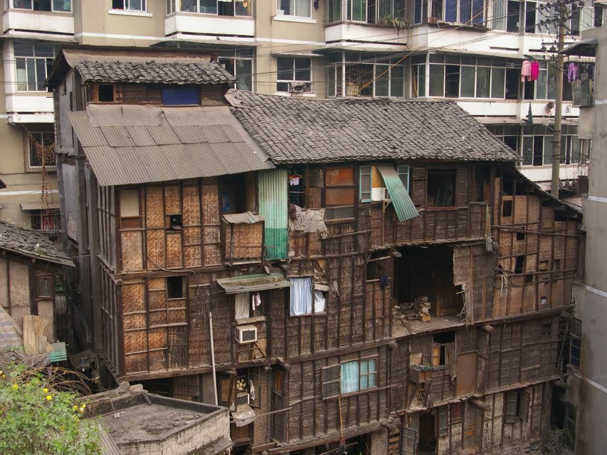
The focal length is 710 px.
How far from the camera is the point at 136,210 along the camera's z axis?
1966cm

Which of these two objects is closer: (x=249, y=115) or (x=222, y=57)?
(x=249, y=115)

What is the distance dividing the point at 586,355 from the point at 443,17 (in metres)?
18.4

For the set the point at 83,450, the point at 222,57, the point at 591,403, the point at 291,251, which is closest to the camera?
the point at 83,450

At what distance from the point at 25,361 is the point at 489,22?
29.1m

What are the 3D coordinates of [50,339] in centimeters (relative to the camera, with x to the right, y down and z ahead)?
(-746, 331, 2075)

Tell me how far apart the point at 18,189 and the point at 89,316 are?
40.7 feet

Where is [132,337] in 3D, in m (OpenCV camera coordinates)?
(-4.83, 3.11, 19.86)

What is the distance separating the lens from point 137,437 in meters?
16.9

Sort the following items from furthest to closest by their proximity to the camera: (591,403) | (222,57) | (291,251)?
(222,57), (591,403), (291,251)

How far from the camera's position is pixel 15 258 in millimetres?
20127

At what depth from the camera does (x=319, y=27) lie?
36.6 meters

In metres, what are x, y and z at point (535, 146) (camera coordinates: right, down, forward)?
(12.70, -4.42, 38.83)

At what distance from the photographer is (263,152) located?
68.1 feet

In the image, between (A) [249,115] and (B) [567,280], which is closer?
(A) [249,115]

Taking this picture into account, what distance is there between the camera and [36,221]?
34.3m

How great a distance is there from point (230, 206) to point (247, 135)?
7.29ft

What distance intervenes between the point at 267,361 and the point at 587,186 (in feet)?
57.6

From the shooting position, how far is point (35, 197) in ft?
111

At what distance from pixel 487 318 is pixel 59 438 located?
17.8m

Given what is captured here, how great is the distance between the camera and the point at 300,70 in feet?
119

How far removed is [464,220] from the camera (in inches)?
971

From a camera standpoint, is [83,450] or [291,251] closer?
[83,450]
